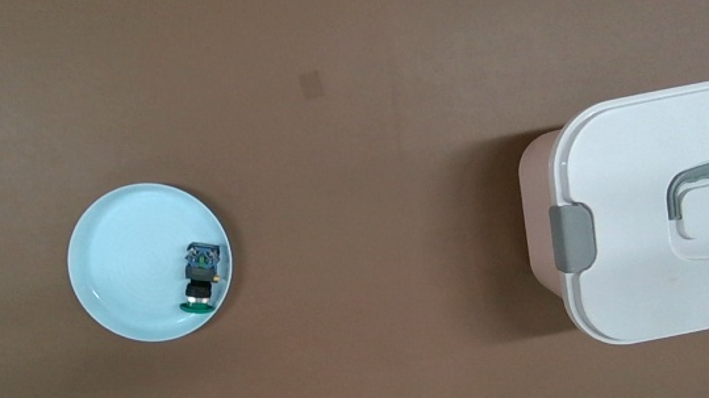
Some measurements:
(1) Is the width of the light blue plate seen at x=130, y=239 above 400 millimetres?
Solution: No.
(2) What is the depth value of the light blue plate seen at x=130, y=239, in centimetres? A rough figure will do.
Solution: 59 centimetres.
